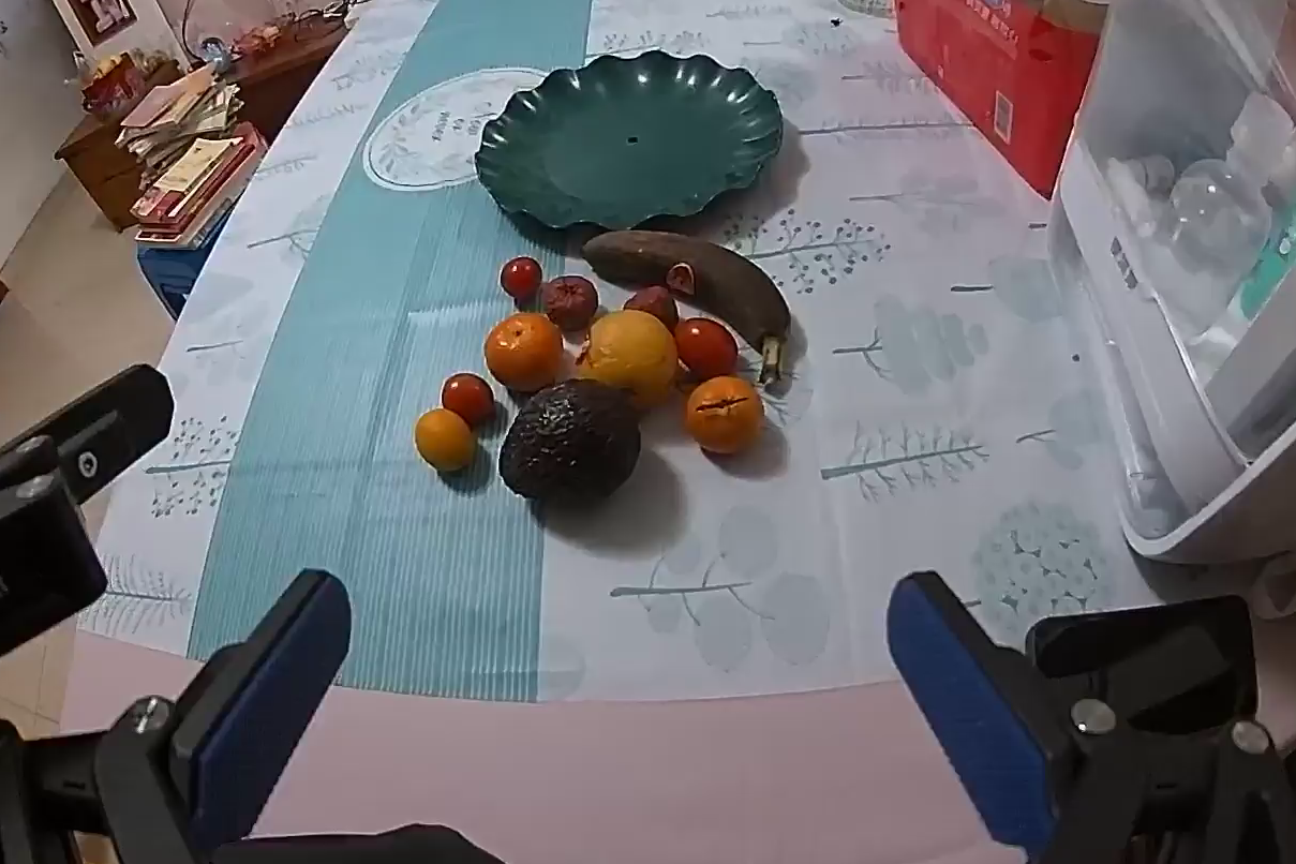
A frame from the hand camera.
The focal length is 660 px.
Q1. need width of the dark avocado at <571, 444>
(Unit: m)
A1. roughly 0.066 meters

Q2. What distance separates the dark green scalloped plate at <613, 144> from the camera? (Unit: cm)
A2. Approximately 50.5 centimeters.

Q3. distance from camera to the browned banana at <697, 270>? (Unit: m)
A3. Approximately 0.381 meters.

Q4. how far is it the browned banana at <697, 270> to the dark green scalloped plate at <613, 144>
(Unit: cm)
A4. Somewhere around 18.5 centimeters.

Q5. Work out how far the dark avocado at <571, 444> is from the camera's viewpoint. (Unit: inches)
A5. The depth is 11.9 inches.

